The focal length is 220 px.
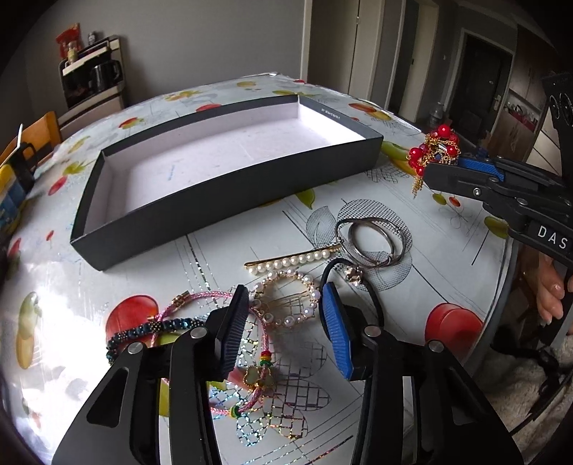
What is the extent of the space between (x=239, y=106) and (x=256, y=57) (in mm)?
1392

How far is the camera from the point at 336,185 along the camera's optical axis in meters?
0.203

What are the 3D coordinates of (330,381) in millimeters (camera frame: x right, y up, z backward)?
(23, -77, -98)

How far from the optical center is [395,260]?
14.6cm

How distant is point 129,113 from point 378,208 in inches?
24.97

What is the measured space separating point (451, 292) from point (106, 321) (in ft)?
0.830

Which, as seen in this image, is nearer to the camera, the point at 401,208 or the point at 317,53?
the point at 401,208

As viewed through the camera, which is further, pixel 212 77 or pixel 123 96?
pixel 212 77

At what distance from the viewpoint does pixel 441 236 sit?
0.166m

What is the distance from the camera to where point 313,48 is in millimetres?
1470

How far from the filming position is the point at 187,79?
1.027 meters

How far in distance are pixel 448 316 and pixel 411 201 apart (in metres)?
0.120

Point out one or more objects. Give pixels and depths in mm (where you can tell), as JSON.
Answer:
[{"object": "pearl ring", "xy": [287, 304]}, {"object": "pearl clip", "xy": [292, 258], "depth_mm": 143}, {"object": "metal rings", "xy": [372, 240]}]

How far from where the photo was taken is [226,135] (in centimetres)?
26.1

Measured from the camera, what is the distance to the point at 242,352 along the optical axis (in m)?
0.107

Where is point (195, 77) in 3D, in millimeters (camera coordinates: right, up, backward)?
(-583, 1019, -1045)

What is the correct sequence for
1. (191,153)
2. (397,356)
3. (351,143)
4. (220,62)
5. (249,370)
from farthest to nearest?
(220,62), (191,153), (351,143), (249,370), (397,356)

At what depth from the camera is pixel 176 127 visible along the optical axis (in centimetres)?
23.1
